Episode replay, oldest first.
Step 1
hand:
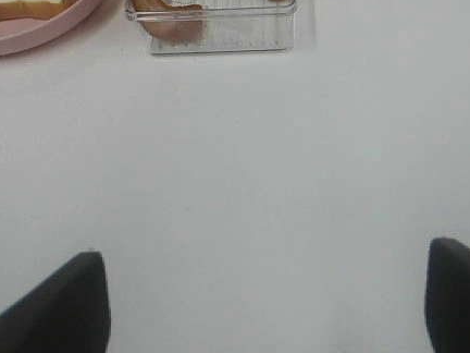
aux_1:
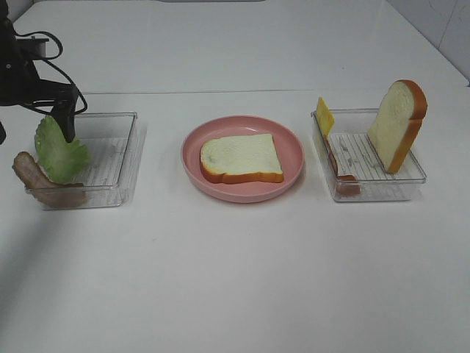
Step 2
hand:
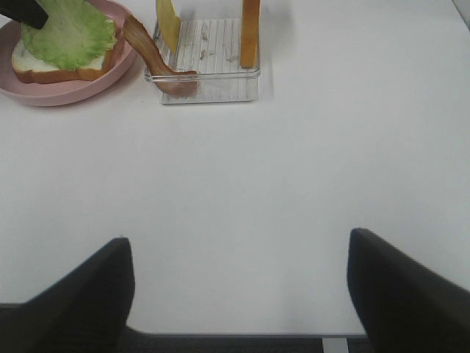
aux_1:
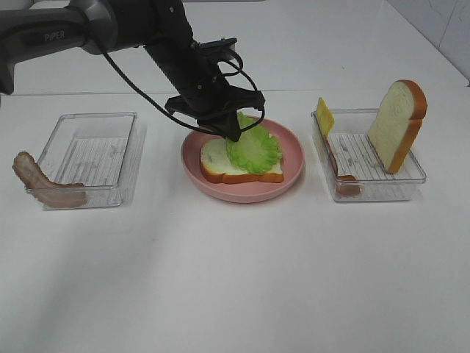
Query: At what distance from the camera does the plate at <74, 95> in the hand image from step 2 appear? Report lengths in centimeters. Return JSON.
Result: {"value_cm": 43.8}
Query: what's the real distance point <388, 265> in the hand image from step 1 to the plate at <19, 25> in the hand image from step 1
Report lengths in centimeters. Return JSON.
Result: {"value_cm": 36.0}
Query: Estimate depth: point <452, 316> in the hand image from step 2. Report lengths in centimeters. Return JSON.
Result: {"value_cm": 7.0}
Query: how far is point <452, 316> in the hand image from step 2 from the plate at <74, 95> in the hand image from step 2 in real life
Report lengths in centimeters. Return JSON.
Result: {"value_cm": 44.8}
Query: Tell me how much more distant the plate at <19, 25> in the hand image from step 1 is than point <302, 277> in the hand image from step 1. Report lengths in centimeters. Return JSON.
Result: {"value_cm": 13.6}
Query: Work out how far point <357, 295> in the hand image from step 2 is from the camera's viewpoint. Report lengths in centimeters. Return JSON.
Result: {"value_cm": 11.3}
